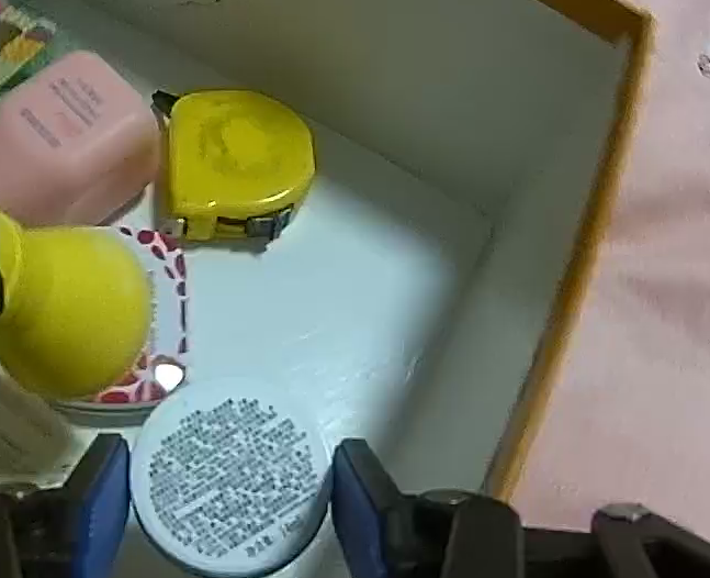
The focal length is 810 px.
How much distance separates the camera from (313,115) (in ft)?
0.994

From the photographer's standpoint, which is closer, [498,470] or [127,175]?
[498,470]

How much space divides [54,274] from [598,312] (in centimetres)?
18.7

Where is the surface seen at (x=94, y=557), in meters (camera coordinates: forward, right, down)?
(0.097, -0.032, 0.034)

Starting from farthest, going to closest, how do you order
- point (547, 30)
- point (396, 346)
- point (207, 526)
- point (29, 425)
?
point (396, 346), point (547, 30), point (29, 425), point (207, 526)

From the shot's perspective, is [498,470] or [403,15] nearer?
[498,470]

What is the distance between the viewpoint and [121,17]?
298mm

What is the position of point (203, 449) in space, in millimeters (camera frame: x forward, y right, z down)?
(132, -24, 26)

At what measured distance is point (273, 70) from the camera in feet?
0.961

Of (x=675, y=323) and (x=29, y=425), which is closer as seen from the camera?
(x=29, y=425)

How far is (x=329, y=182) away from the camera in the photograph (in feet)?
0.957

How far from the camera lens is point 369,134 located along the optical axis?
0.982 ft

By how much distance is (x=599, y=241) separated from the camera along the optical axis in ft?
0.556

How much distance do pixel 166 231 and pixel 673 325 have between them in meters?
0.174

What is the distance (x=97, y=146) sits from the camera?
0.235 m

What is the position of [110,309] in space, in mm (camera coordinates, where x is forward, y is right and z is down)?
(152, -46, 4)

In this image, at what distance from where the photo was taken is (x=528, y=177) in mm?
284

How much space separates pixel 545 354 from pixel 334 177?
14.9 cm

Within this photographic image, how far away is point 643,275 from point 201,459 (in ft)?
0.646

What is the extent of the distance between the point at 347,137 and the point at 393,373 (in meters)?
0.092

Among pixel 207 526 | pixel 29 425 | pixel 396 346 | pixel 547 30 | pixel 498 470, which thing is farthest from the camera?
pixel 396 346

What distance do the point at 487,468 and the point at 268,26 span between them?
0.183 metres

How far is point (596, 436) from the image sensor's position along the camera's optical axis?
0.245 metres
